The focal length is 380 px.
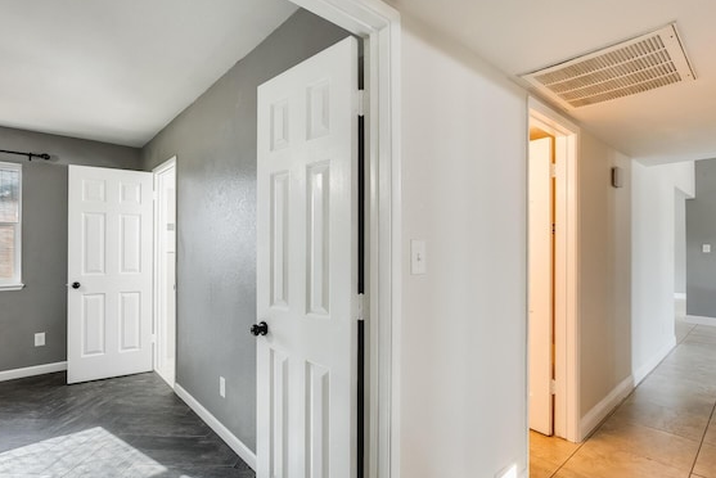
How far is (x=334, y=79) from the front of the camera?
55.5 inches

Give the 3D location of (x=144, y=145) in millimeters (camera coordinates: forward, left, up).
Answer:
(4162, 2410, 1046)

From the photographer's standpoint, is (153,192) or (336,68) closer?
(336,68)

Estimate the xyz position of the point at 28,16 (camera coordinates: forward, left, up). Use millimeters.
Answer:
(1838, 1652, 1117)

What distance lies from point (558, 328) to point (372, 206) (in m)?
1.99

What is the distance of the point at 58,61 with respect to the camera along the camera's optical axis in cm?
229

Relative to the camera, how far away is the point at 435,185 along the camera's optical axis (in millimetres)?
1516

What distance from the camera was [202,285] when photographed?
283cm

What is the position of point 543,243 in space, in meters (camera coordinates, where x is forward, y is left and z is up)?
(2.72, -1.29, -0.04)

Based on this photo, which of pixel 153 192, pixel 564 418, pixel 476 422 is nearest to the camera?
pixel 476 422

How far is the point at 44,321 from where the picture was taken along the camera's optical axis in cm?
371

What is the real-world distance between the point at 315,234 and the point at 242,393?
1.39 m

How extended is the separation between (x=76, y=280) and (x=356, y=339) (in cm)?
339

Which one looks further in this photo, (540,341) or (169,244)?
(169,244)

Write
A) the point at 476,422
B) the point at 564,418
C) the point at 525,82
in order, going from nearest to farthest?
the point at 476,422 → the point at 525,82 → the point at 564,418

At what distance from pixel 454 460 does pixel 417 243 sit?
3.05ft

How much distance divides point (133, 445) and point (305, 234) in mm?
2053

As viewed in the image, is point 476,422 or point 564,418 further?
point 564,418

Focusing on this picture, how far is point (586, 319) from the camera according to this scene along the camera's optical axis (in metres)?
2.73

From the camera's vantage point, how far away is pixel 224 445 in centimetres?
240

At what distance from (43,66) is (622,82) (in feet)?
11.1

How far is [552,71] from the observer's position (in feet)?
6.15

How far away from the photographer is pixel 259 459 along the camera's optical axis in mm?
1711
